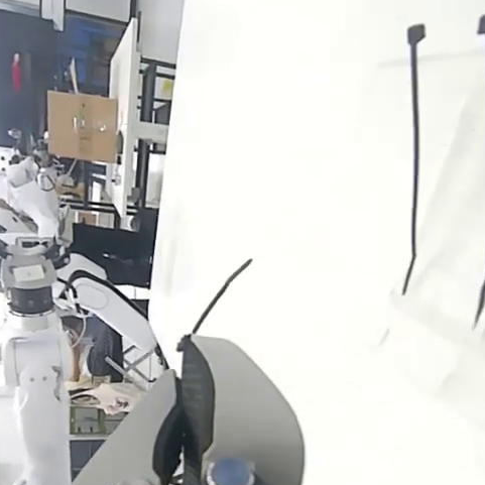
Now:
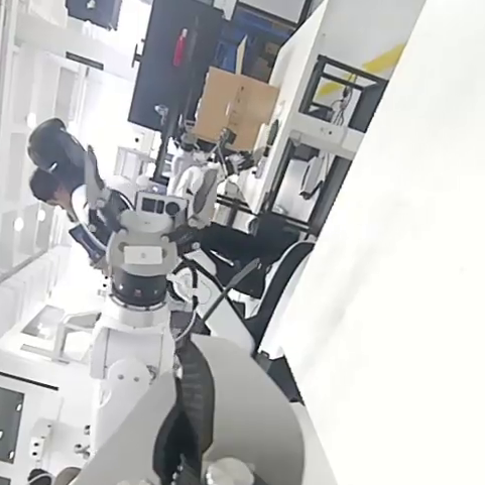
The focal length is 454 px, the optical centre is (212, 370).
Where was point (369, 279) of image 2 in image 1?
[188, 264]
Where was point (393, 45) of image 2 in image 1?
hidden
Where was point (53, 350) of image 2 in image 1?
out of view
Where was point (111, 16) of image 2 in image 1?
out of view
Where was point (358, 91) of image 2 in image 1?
hidden
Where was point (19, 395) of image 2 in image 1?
out of view
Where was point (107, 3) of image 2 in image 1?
out of view
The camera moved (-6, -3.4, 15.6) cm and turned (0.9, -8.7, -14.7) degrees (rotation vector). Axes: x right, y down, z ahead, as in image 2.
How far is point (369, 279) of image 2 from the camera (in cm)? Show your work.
In image 1: (188, 264)
Lens distortion: small
Corrected for the turn = (188, 264) rotated by (-0.9, 8.7, 14.7) degrees = (283, 277)
Parallax in x = 283 - 369 = -86 px
Pixels from centre = 283 - 212 = 71 px
Depth = (focal length * move right - pixels from centre * move ahead) / parallax = (454 * (-6) - 71 * 15.6) / (-86) = (-2724 - 1107.6) / (-86) = -3831.6 / (-86) = 44.6 cm
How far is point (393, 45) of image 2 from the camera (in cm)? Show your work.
In image 1: hidden, so can't triangulate
Depth by eye ≈ 221.3 cm
